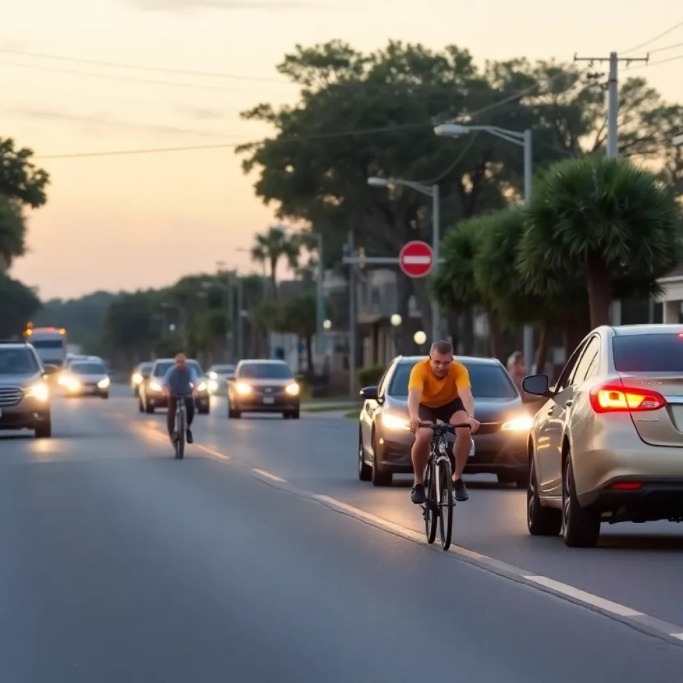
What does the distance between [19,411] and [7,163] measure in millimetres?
25928

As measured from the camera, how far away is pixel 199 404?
54281 mm

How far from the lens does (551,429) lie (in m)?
15.6

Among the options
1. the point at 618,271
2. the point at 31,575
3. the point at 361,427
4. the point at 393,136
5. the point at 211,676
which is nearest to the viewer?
the point at 211,676

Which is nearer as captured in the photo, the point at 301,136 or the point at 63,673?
the point at 63,673

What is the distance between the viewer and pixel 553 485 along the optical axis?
50.4ft

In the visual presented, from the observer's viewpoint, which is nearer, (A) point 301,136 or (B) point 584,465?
(B) point 584,465

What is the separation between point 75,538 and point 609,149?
22756mm

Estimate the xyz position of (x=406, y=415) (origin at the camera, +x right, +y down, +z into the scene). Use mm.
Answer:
(763, 865, 22516)

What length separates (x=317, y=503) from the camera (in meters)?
20.0

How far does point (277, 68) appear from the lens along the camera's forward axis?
7988 cm

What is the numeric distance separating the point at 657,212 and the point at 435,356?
73.8ft

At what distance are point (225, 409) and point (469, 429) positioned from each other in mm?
47533

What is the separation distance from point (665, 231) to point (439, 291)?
15104mm

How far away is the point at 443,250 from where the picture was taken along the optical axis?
173 ft

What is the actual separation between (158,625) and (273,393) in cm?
3973

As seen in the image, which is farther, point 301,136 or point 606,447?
point 301,136

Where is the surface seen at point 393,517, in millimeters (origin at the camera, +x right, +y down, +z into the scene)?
(489, 1662, 18156)

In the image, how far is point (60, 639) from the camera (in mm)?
10172

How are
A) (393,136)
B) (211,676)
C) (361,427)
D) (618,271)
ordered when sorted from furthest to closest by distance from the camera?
(393,136)
(618,271)
(361,427)
(211,676)

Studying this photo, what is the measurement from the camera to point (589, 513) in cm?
1456

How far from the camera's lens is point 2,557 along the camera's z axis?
14500mm

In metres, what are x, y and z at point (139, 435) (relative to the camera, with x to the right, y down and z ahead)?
(-4.08, 1.90, 38.69)
